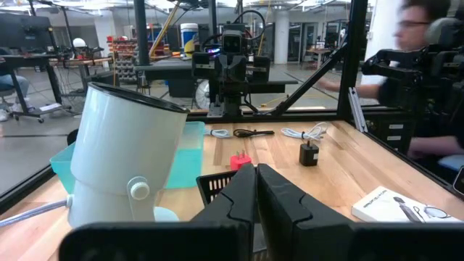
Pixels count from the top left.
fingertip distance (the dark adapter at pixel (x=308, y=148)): 16 inches.
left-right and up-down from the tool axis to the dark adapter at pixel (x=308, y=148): Right: 6 inches; down: 6 inches.
